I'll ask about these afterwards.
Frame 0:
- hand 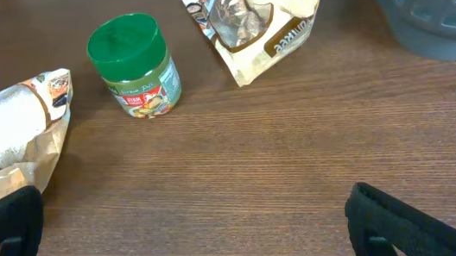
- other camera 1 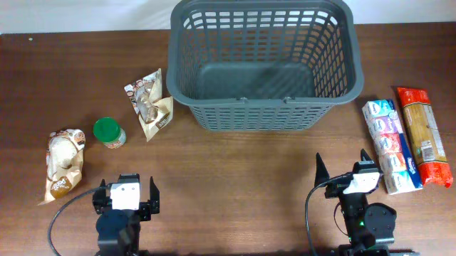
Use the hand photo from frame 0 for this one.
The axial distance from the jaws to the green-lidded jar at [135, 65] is 15 centimeters.
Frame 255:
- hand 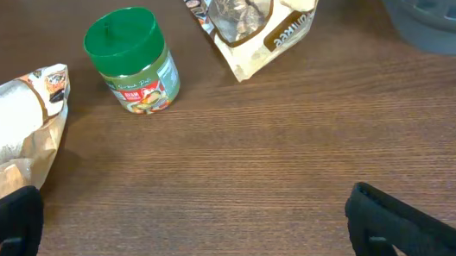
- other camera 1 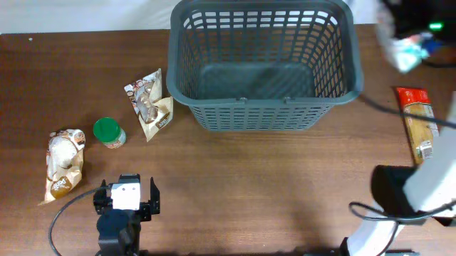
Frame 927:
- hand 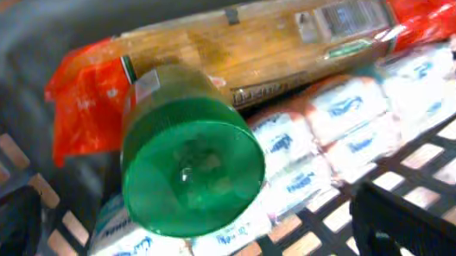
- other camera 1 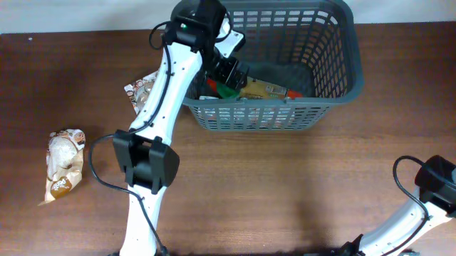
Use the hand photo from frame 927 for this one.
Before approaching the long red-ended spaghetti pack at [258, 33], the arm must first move 4 centimeters to the right and 3 centimeters up.
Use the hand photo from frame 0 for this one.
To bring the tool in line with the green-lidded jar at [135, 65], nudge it left.
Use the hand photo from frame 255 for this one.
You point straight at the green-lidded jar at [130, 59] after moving 6 centimeters to the left and 0 centimeters up.
